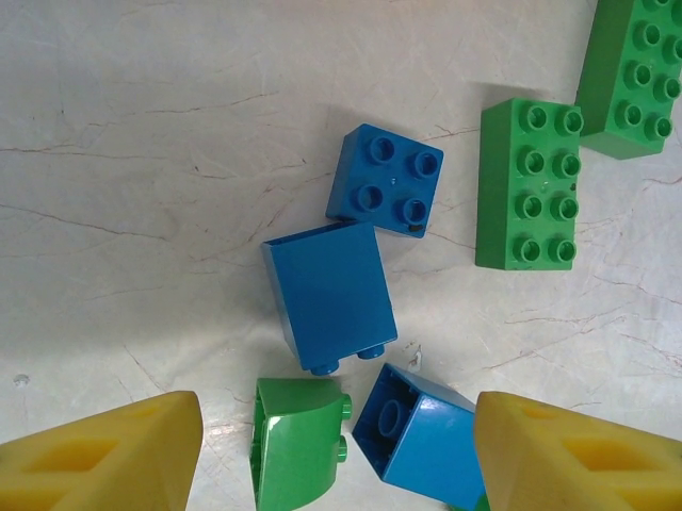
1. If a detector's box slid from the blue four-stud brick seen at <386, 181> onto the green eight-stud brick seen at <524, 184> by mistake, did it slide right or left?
right
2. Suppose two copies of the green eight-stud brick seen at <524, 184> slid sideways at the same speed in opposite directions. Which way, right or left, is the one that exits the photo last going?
left
